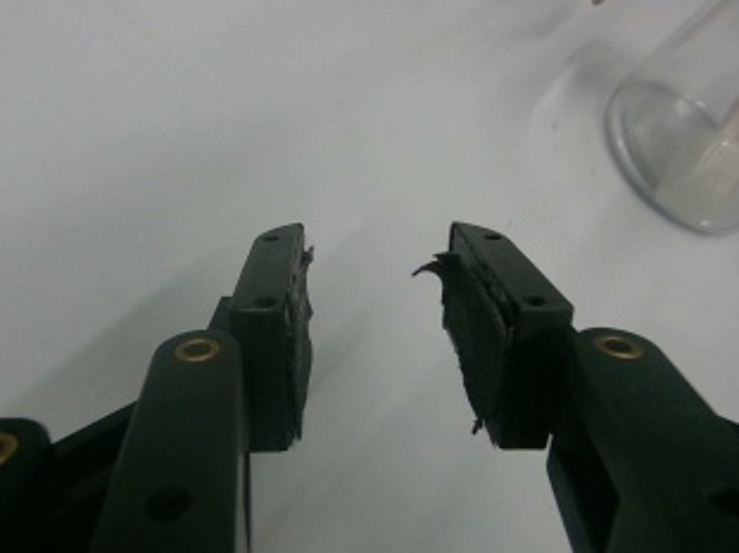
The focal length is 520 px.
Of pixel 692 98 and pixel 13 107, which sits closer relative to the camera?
pixel 13 107

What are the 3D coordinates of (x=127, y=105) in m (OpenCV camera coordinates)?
(-0.073, -0.052, 0.152)

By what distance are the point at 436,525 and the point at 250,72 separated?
15.0 centimetres

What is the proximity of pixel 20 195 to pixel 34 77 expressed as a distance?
0.040 m

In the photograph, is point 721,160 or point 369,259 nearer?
point 369,259

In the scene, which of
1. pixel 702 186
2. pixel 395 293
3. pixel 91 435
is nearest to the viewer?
pixel 91 435

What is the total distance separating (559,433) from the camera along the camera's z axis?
7.8 centimetres

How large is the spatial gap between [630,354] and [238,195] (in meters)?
0.115

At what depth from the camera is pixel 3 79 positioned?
0.142 meters

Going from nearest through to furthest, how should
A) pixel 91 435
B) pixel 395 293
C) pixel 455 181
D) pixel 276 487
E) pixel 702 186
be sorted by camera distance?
1. pixel 91 435
2. pixel 276 487
3. pixel 395 293
4. pixel 455 181
5. pixel 702 186

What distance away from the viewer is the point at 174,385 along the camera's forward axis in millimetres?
66

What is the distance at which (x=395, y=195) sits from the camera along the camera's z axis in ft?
0.564

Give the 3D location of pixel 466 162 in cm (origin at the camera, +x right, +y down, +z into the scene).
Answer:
(3.5, -4.1, 18.8)

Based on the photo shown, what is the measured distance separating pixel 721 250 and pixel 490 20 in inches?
5.32

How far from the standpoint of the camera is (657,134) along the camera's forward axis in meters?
0.229

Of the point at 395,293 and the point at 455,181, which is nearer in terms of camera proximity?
the point at 395,293

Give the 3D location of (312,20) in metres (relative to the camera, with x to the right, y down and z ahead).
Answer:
(-0.021, -0.095, 0.190)

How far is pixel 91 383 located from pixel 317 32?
0.142 metres

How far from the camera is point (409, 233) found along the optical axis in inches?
6.63

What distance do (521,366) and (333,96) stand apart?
130mm

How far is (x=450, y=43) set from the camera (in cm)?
20.9

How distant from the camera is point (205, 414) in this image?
0.200ft

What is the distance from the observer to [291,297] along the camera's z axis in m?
0.084
